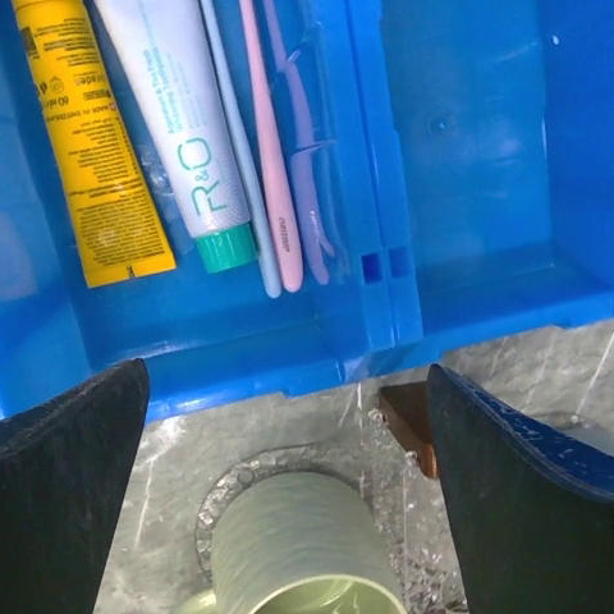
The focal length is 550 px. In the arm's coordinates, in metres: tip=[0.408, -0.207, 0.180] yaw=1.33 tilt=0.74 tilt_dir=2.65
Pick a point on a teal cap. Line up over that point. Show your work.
Teal cap: pixel (228, 248)
Where the gripper would land: (232, 291)
Offset right in the picture ≈ -0.005 m
Offset up in the picture ≈ 0.025 m
Picture right, in the arm's axes = (cos(yaw), sin(yaw)) = (cos(1.33), sin(1.33)) = (0.238, 0.971)
Picture up, in the arm's axes = (-sin(yaw), cos(yaw)) = (-0.971, 0.238)
Move = offset right × picture right + offset up × picture up = -0.005 × (0.238, 0.971) + 0.025 × (-0.971, 0.238) = (-0.025, 0.001) m
Goal = tip + move = (0.408, -0.207) + (-0.025, 0.001) = (0.383, -0.206) m
Distance to move = √((-0.025)² + 0.001²) = 0.025 m
Lined up to begin with (within 0.02 m)? 0.025 ≥ 0.02, so no
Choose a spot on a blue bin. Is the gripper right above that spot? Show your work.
Blue bin: pixel (541, 152)
Where the gripper would land: (232, 291)
Offset right in the picture ≈ 0.178 m
Offset up in the picture ≈ 0.079 m
Picture right, in the arm's axes = (cos(yaw), sin(yaw)) = (cos(1.33), sin(1.33)) = (0.238, 0.971)
Picture up, in the arm's axes = (-sin(yaw), cos(yaw)) = (-0.971, 0.238)
Move = offset right × picture right + offset up × picture up = 0.178 × (0.238, 0.971) + 0.079 × (-0.971, 0.238) = (-0.034, 0.192) m
Goal = tip + move = (0.408, -0.207) + (-0.034, 0.192) = (0.374, -0.015) m
Distance to move = √((-0.034)² + 0.192²) = 0.195 m
Lined up (within 0.02 m)? 0.195 ≥ 0.02, so no
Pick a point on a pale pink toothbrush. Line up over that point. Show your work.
Pale pink toothbrush: pixel (274, 169)
Where the gripper would land: (232, 291)
Offset right in the picture ≈ 0.020 m
Offset up in the picture ≈ 0.065 m
Picture right, in the arm's axes = (cos(yaw), sin(yaw)) = (cos(1.33), sin(1.33)) = (0.238, 0.971)
Picture up, in the arm's axes = (-sin(yaw), cos(yaw)) = (-0.971, 0.238)
Move = offset right × picture right + offset up × picture up = 0.020 × (0.238, 0.971) + 0.065 × (-0.971, 0.238) = (-0.058, 0.035) m
Goal = tip + move = (0.408, -0.207) + (-0.058, 0.035) = (0.350, -0.172) m
Distance to move = √((-0.058)² + 0.035²) = 0.068 m
Lined up to begin with (within 0.02 m)? 0.068 ≥ 0.02, so no
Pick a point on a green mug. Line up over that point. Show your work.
Green mug: pixel (299, 553)
Where the gripper would land: (232, 291)
Offset right in the picture ≈ 0.025 m
Offset up in the picture ≈ -0.118 m
Picture right, in the arm's axes = (cos(yaw), sin(yaw)) = (cos(1.33), sin(1.33)) = (0.238, 0.971)
Picture up, in the arm's axes = (-sin(yaw), cos(yaw)) = (-0.971, 0.238)
Move = offset right × picture right + offset up × picture up = 0.025 × (0.238, 0.971) + (-0.118) × (-0.971, 0.238) = (0.121, -0.004) m
Goal = tip + move = (0.408, -0.207) + (0.121, -0.004) = (0.529, -0.211) m
Distance to move = √(0.121² + (-0.004)²) = 0.121 m
Lined up to begin with (within 0.02 m)? 0.121 ≥ 0.02, so no
